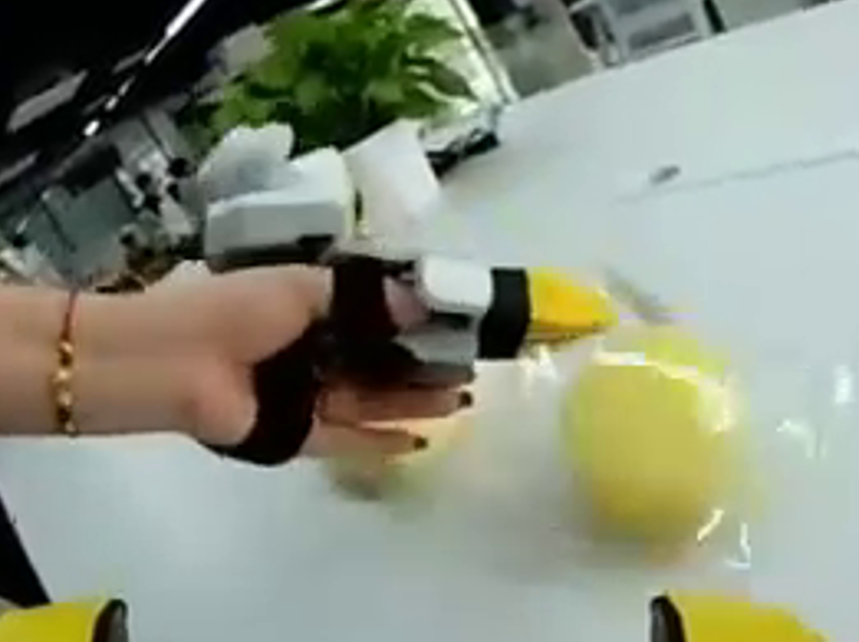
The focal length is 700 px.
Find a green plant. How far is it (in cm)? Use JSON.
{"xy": [350, 67], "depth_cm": 88.0}
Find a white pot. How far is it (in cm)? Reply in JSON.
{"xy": [393, 172], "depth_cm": 93.9}
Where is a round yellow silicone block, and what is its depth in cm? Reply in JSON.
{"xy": [656, 409], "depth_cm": 25.5}
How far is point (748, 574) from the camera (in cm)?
21.6
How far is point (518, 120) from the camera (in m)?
1.213
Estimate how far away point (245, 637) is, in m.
0.341
